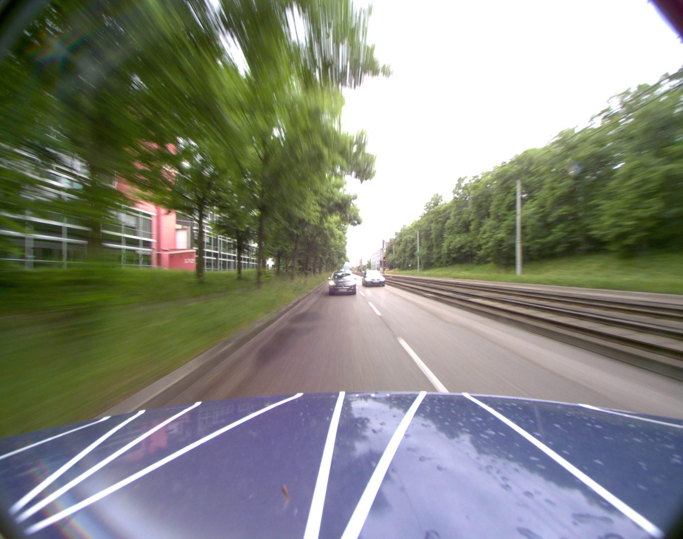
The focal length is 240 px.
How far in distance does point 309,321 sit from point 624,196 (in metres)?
24.6

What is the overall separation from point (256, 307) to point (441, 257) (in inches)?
2060

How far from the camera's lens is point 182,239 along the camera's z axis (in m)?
42.4

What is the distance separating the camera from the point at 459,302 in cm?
1091

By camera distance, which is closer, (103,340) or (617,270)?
(103,340)

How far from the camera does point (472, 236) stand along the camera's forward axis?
40.4 meters

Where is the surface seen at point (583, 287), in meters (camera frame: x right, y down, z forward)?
(18.28, 1.13, 18.26)

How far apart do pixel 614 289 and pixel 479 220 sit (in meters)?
24.9

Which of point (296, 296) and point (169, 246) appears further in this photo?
point (169, 246)

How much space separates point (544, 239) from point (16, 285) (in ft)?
126

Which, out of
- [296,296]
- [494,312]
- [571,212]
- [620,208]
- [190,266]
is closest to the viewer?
[494,312]

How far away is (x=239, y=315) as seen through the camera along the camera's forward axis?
5.86 meters

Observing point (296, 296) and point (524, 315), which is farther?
point (296, 296)

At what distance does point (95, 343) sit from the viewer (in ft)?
10.1

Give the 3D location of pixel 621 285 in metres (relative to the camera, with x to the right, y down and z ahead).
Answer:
(18.43, 0.91, 15.86)

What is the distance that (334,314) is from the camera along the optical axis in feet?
29.4

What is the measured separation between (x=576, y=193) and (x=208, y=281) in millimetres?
34303

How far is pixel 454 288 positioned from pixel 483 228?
63.4ft

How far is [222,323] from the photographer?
501cm

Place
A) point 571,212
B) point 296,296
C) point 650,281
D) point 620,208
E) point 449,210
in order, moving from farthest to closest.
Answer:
1. point 449,210
2. point 571,212
3. point 620,208
4. point 650,281
5. point 296,296

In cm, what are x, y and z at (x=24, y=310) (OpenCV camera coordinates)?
(-1098, 132, 828)

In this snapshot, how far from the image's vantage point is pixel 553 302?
10036 millimetres

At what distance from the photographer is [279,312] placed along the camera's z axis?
28.8ft
